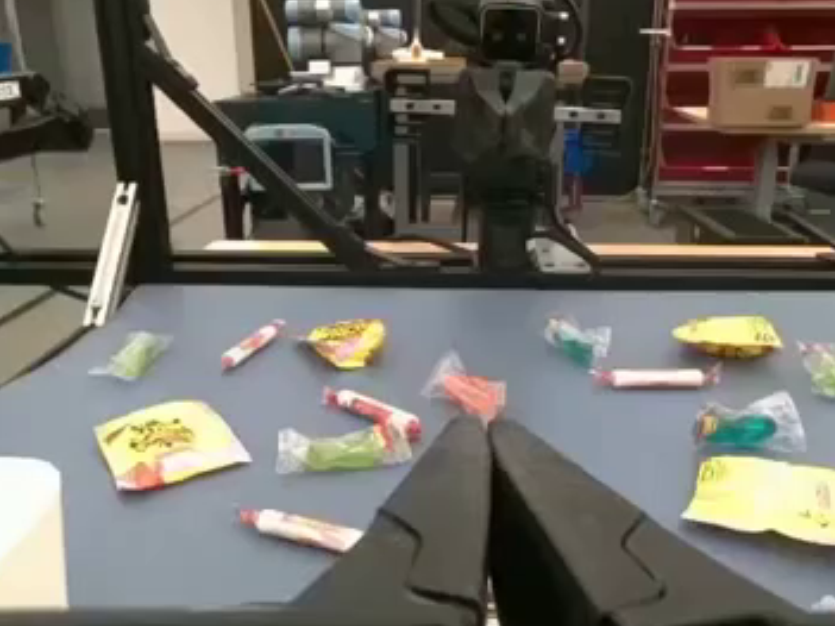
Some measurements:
In cm, how far is the yellow packet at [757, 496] from the fingertips along x, y and z, given camera axes x right, y down, z forward? Positive values mean it lies in that axis's positive direction from the fingertips.
Answer: (16.6, 7.6, 29.1)
Suppose the camera sits at the origin with axes x right, y down, z forward. Where, in cm, is the candy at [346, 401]?
Answer: (-4.8, 5.8, 51.7)
